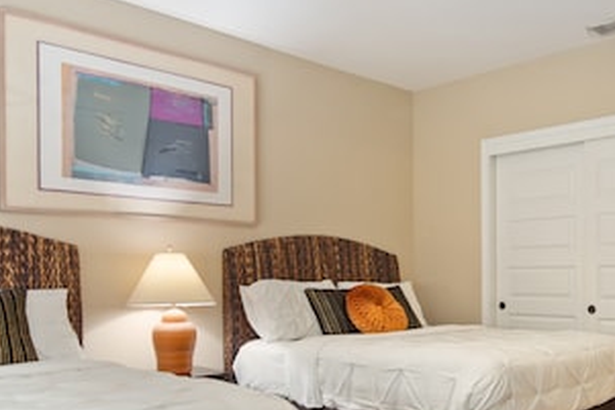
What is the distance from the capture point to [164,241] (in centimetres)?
395

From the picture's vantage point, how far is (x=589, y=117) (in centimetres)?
406

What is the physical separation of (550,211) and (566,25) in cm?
122

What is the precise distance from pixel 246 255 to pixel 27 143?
1303mm

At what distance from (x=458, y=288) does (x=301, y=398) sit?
1.92 m

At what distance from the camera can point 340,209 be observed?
4.77 meters

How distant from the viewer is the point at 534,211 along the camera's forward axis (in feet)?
14.3

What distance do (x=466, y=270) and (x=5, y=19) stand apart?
3.20m

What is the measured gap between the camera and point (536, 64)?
4436 millimetres

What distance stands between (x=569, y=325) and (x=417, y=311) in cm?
105

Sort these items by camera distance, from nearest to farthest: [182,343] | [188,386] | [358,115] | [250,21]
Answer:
[188,386], [182,343], [250,21], [358,115]

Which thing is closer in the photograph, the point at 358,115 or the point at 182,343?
the point at 182,343

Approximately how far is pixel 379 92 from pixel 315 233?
1312 millimetres

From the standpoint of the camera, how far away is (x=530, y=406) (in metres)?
2.58

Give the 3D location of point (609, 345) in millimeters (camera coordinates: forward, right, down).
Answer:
(3092, 1583, 732)

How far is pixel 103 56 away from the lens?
12.5 ft

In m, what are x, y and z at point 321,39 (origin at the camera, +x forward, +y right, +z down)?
(4.33, 0.12, -1.04)

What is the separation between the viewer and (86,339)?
361cm

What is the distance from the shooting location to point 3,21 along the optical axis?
11.6 ft

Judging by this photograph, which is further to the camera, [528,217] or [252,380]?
[528,217]

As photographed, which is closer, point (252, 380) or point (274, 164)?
point (252, 380)

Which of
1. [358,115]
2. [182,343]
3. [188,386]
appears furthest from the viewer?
[358,115]

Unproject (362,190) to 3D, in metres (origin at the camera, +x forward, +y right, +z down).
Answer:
(4.92, 0.44, -0.10)
